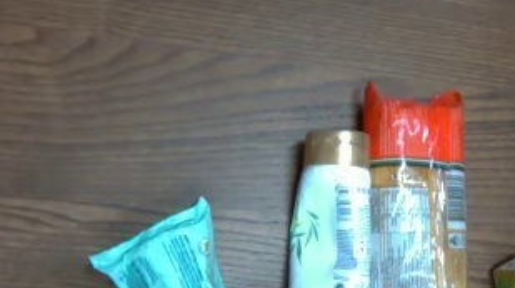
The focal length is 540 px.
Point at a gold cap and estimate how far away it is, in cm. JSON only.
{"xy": [334, 147], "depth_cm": 37.6}
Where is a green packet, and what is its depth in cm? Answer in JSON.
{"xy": [160, 265], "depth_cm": 35.6}
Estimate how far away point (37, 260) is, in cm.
36.7
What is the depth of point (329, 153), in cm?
37.5
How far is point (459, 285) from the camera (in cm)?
39.4
